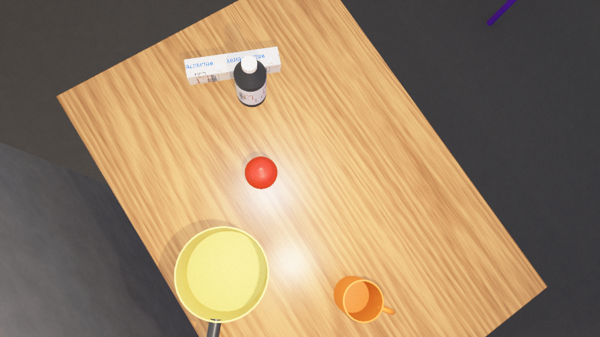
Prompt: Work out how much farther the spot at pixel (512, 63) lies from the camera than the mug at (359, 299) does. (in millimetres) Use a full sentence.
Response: From the viewpoint, the spot at pixel (512, 63) is farther than the mug at (359, 299) by approximately 1084 millimetres.

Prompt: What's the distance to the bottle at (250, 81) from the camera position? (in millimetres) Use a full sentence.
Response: From where the picture was taken, the bottle at (250, 81) is about 769 millimetres away.

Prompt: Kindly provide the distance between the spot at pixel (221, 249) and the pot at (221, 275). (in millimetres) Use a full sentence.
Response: distance from the spot at pixel (221, 249) to the pot at (221, 275) is roughly 53 millimetres

